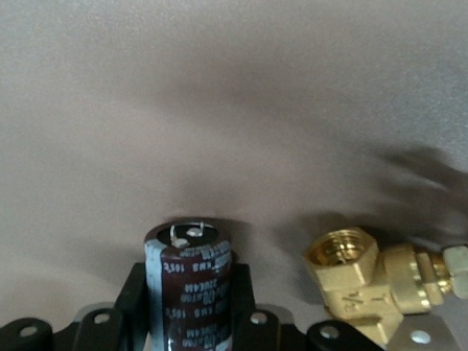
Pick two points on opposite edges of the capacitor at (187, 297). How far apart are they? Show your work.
Actual size: about 2.7 cm
Endpoints: (148, 297), (230, 297)
Size in the image = 230 - 148 = 82 px
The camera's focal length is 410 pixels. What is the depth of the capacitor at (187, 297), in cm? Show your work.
Distance = focal length * actual size / size in the image = 410 * 2.7 / 82 = 13.5 cm
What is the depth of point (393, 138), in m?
0.14
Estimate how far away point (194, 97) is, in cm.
14.5
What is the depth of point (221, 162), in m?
0.15
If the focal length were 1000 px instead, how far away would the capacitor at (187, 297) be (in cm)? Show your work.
Distance = focal length * actual size / size in the image = 1000 * 2.7 / 82 = 32.9 cm
